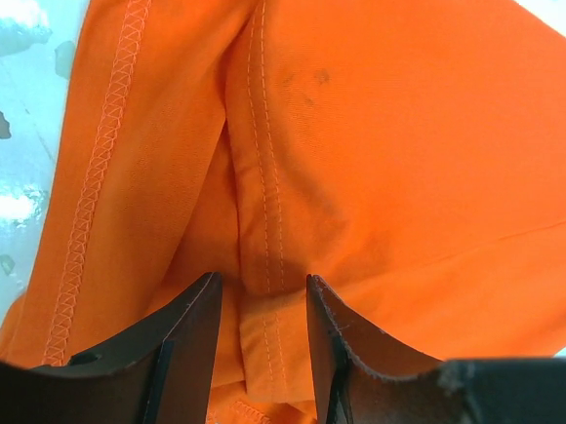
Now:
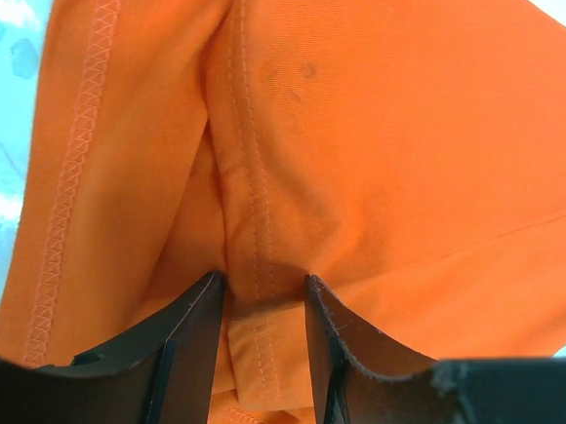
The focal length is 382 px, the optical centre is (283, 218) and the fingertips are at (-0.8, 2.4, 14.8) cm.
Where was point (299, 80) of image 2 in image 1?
[312, 85]
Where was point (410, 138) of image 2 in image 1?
[420, 143]
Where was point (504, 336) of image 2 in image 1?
[505, 336]
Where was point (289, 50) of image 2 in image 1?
[304, 56]
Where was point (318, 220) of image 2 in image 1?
[328, 220]
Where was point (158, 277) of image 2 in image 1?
[175, 268]
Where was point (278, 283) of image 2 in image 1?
[288, 279]
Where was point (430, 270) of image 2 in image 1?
[437, 268]
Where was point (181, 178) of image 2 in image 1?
[199, 176]
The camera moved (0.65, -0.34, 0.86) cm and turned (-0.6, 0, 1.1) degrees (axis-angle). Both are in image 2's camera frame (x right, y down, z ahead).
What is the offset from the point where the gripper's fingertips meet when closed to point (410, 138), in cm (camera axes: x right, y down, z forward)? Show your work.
Same point in image 1: (420, 143)
Lens distortion: small
With the camera's turn undone = (420, 143) rotated by (0.6, 0, -1.1) degrees = (419, 136)
Parallax in x = 419 - 410 = 9 px, too small to triangulate
Depth ≈ 16.3 cm
Right of the camera = (x - centre x) × depth / focal length = (410 - 283) × 16.3 / 382 = 5.4 cm
Down from the camera = (y - centre y) × depth / focal length = (138 - 218) × 16.3 / 382 = -3.4 cm
Offset = (right, down, depth) - fingertips = (5.4, -3.4, 16.3) - (-0.8, 2.4, 14.8) = (6.2, -5.8, 1.5) cm
Between the fingers? no
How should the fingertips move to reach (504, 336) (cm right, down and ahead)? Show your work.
Same point in image 1: (505, 336)
Lens distortion: small
With the camera's turn undone = (505, 336) rotated by (0.6, 0, -1.1) degrees = (506, 327)
Parallax in y = 327 - 336 = -9 px, too small to triangulate
Depth ≈ 21.4 cm
Right of the camera = (x - centre x) × depth / focal length = (504 - 283) × 21.4 / 382 = 12.4 cm
Down from the camera = (y - centre y) × depth / focal length = (336 - 218) × 21.4 / 382 = 6.6 cm
Offset = (right, down, depth) - fingertips = (12.4, 6.6, 21.4) - (-0.8, 2.4, 14.8) = (13.2, 4.2, 6.6) cm
Between the fingers? no
